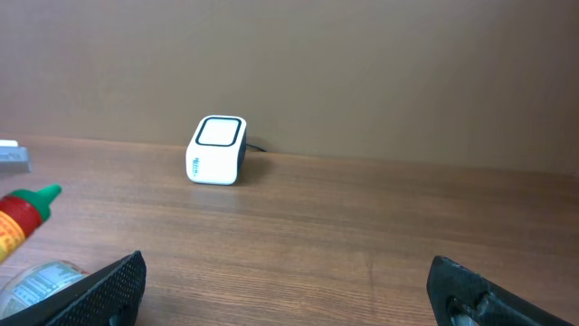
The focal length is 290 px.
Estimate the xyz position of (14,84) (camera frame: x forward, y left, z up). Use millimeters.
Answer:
(637, 596, 169)

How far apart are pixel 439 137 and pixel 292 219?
361 millimetres

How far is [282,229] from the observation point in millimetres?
408

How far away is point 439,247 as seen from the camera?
1.263 feet

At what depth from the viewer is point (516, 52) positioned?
1.655 ft

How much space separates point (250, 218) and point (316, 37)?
0.34m

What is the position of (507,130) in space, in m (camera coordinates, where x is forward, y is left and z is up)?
(0.565, -0.430, 0.060)

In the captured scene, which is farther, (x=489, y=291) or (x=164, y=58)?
(x=164, y=58)

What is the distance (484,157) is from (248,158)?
1.585 feet

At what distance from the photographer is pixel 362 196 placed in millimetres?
492

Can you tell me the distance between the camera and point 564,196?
51.5 centimetres

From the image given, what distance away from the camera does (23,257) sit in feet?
1.12

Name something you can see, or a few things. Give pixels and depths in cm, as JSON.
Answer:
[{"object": "scanner", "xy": [217, 148], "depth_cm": 49.7}, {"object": "jar", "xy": [41, 281], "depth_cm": 22.7}, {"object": "bottle", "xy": [18, 222], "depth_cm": 19.6}]

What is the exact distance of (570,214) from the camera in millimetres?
466

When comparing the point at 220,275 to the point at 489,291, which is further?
the point at 220,275

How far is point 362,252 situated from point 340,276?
0.174 ft

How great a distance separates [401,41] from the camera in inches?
20.37

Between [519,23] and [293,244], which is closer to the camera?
[293,244]
